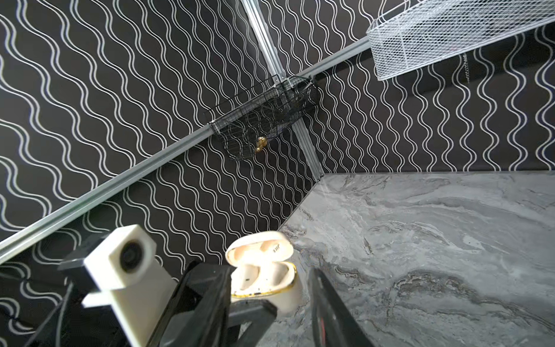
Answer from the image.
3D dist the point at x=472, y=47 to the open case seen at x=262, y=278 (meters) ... 0.48
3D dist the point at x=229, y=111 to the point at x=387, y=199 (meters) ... 0.55
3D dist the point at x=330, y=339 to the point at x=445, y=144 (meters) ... 0.69
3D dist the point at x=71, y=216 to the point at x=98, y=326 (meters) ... 0.32
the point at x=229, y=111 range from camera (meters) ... 0.64
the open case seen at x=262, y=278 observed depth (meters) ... 0.14
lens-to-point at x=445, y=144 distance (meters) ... 0.58
